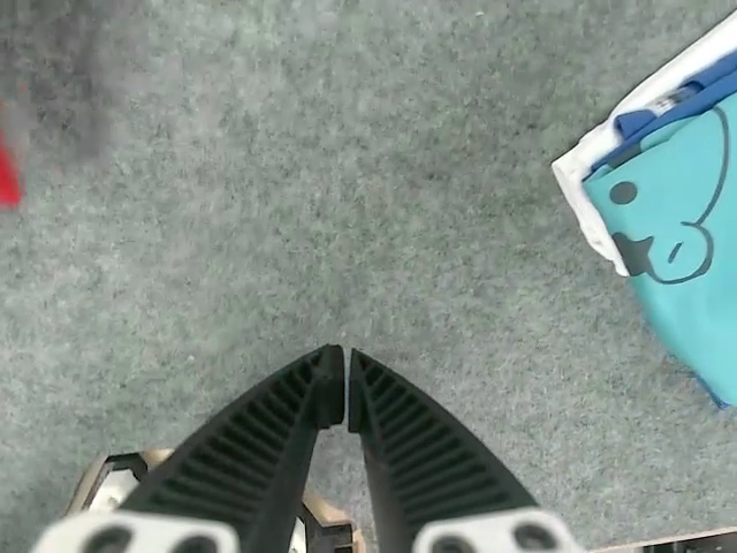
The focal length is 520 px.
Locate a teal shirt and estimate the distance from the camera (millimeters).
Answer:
[674,229], 219 millimeters

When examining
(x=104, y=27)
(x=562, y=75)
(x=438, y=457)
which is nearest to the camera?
(x=438, y=457)

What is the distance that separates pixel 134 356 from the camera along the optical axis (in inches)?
9.37

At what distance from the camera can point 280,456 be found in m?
0.095

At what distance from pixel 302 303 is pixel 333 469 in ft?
0.285

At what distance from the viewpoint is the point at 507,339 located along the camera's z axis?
267mm

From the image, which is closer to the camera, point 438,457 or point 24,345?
point 438,457

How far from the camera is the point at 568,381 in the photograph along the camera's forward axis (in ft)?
0.909

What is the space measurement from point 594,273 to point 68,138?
0.835 ft

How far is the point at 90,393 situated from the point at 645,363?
0.279 metres

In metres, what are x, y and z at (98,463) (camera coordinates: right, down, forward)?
(-0.130, 0.086, 0.241)

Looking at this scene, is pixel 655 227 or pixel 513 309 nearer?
pixel 655 227

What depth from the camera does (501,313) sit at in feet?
0.867

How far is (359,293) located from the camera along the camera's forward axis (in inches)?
9.87

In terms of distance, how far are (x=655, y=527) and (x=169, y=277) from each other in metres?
0.299

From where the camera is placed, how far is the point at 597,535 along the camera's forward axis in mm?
294

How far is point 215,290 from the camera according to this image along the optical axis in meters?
0.239

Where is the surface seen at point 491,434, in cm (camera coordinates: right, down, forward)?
(5.9, 8.3, 27.4)

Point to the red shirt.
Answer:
[8, 173]
